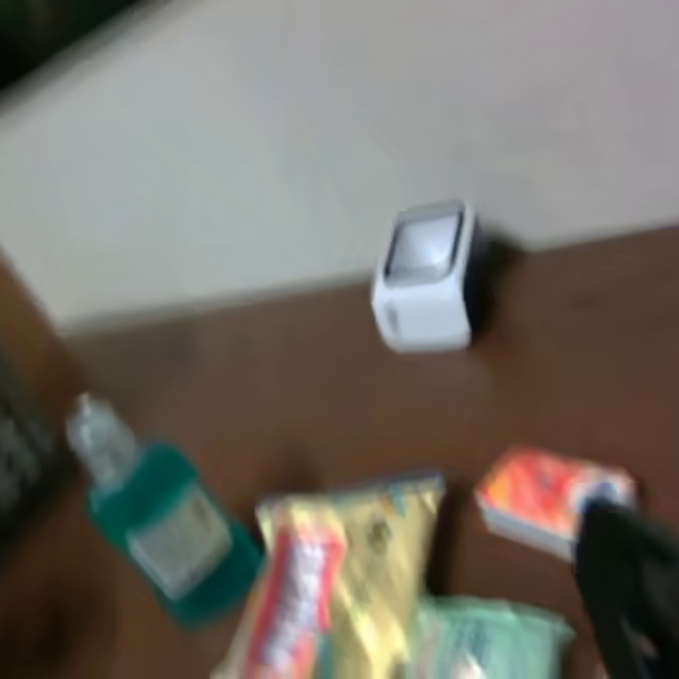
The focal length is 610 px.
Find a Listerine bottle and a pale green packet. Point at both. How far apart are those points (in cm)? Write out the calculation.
Listerine bottle: at (161, 517), depth ≈ 38.6 cm
Pale green packet: at (483, 638), depth ≈ 29.4 cm
Difference in the image plane ≈ 17.2 cm
Depth difference = 38.6 - 29.4 = 9.2 cm
Total distance = √(difference in the image plane² + depth difference²) = √(17.2² + 9.2²) = 19.5 cm
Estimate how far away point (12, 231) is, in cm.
103.7
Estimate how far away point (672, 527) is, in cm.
32.6
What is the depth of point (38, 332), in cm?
113.4
